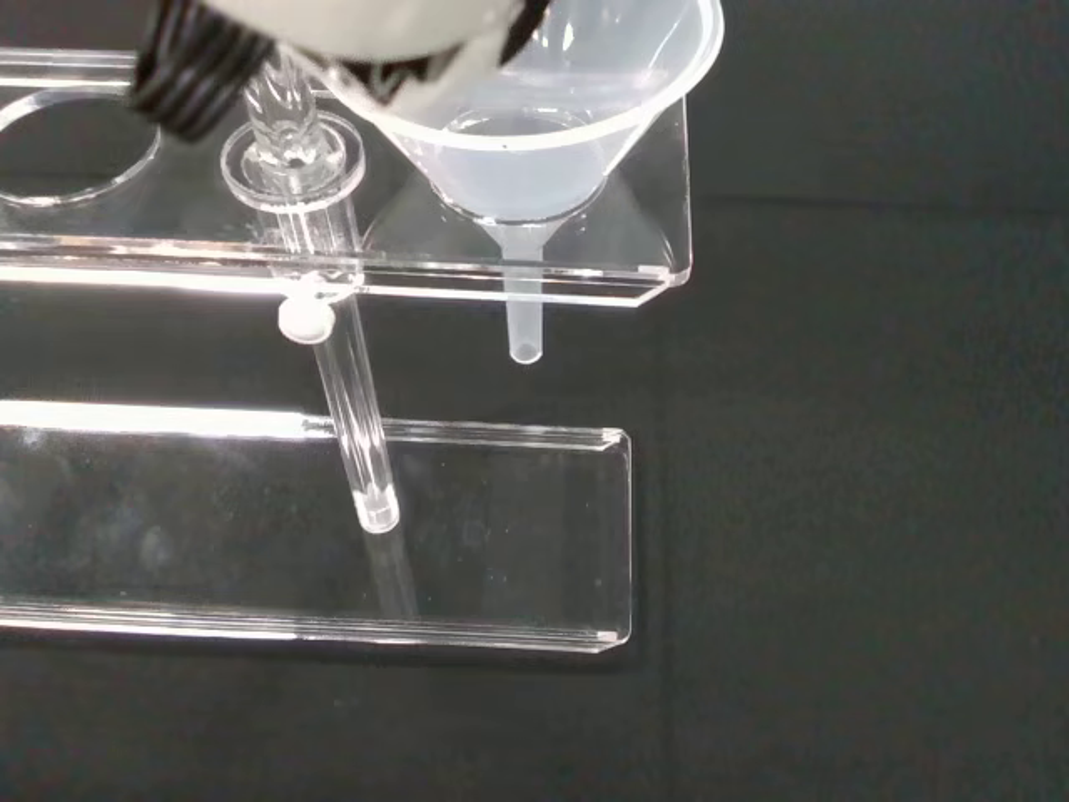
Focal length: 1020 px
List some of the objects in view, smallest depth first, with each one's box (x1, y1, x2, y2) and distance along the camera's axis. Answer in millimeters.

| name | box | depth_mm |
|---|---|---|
| clear plastic funnel | [356, 0, 723, 222] | 201 |
| clear glass tube | [244, 53, 399, 535] | 246 |
| clear acrylic rack | [0, 48, 692, 653] | 398 |

